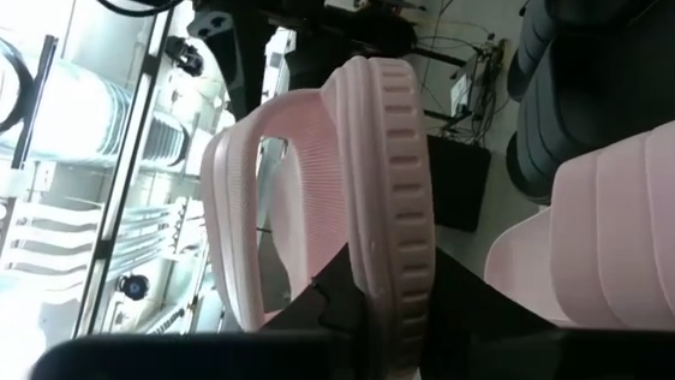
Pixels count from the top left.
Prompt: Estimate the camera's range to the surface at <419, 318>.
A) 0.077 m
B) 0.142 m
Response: A

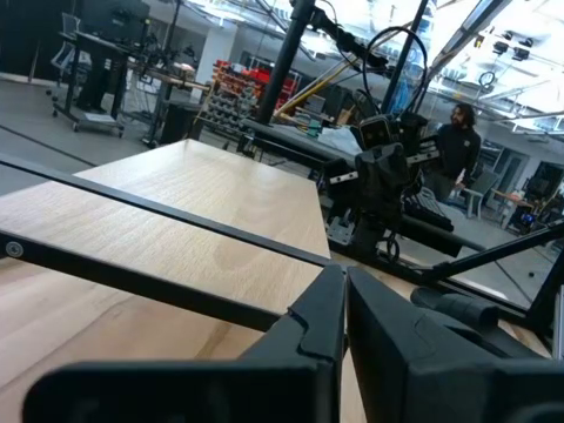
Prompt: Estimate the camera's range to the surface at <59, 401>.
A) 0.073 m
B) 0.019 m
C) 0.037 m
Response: C

